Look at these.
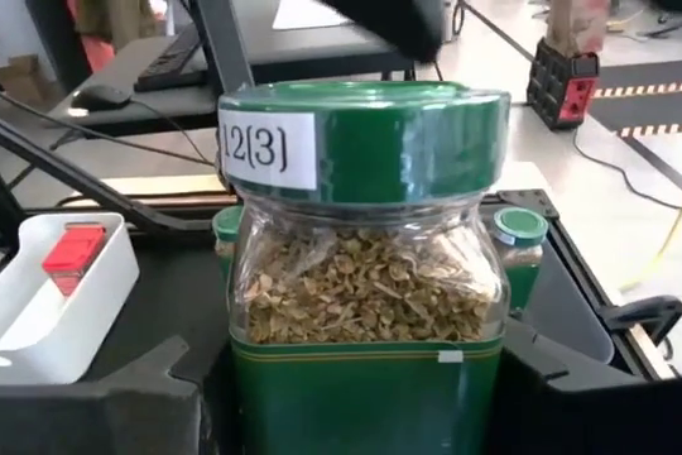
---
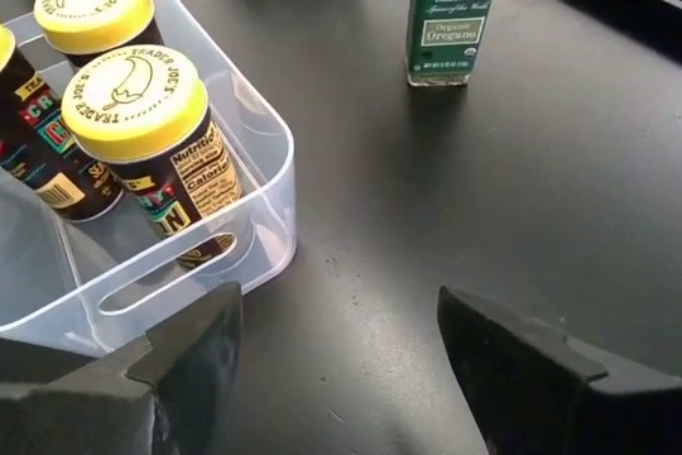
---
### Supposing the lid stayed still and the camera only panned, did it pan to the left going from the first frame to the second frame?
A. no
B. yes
A.

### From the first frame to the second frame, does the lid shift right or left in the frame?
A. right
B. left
B.

